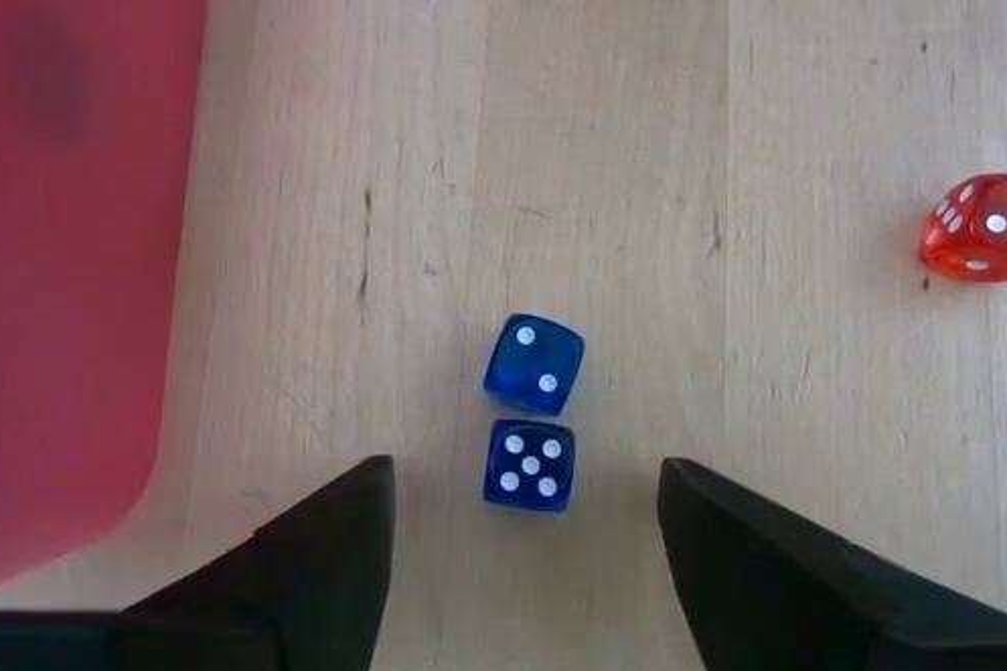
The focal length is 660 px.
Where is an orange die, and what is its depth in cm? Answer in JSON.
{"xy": [993, 226], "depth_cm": 10.6}
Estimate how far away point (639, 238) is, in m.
0.117
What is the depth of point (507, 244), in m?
0.117
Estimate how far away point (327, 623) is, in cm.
7.1
